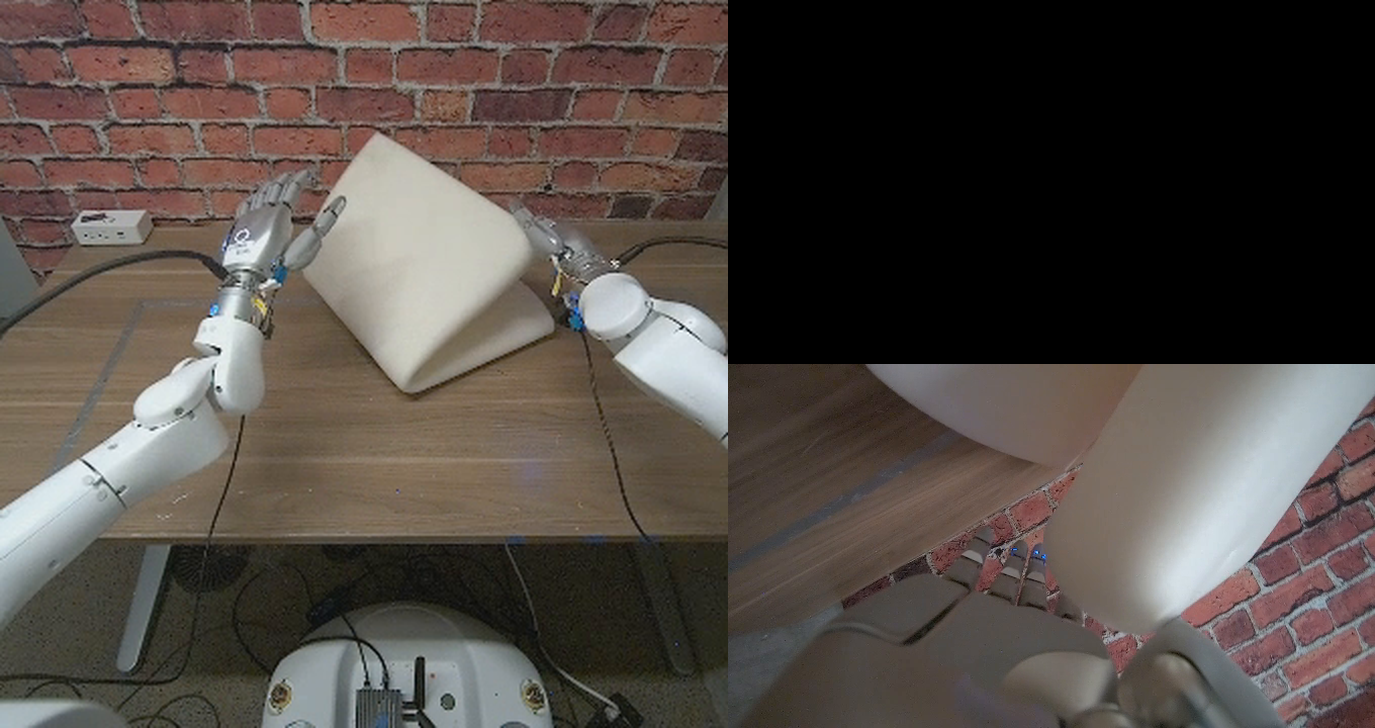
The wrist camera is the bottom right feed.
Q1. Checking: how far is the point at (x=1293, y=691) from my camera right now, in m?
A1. 0.494

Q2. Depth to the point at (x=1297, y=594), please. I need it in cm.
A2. 50.0

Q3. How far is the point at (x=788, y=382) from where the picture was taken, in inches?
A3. 5.9

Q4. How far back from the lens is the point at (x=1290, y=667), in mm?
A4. 493

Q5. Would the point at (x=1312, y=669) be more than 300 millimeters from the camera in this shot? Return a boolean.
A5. True

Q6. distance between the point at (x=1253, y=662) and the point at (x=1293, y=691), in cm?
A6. 11.2

